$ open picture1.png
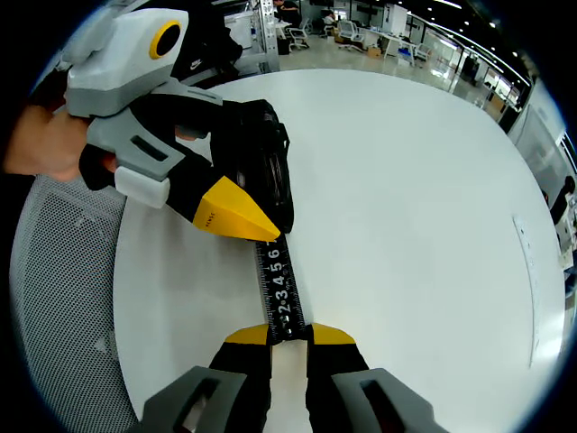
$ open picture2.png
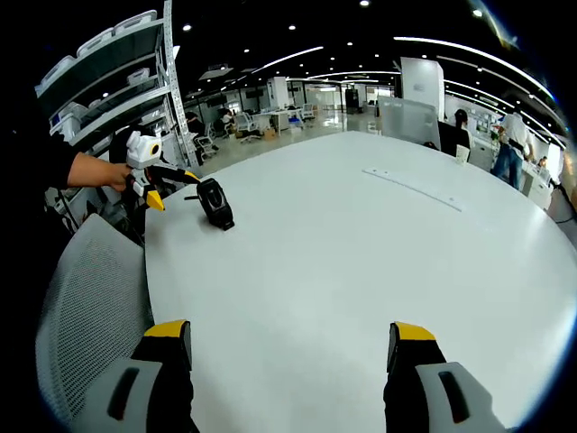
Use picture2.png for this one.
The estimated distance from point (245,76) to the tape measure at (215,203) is 614.5 centimetres.
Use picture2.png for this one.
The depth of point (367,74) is 386.7 centimetres.
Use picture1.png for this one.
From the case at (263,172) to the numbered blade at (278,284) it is 6.9 centimetres.
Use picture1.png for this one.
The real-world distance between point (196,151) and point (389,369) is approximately 32.3 centimetres.
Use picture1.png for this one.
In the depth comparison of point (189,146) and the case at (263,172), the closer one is the case at (263,172).
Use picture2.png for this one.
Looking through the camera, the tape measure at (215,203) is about 34.5 centimetres away.
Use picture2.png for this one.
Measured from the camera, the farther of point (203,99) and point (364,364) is point (203,99).
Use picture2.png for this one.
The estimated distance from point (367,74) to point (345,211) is 616.6 centimetres.
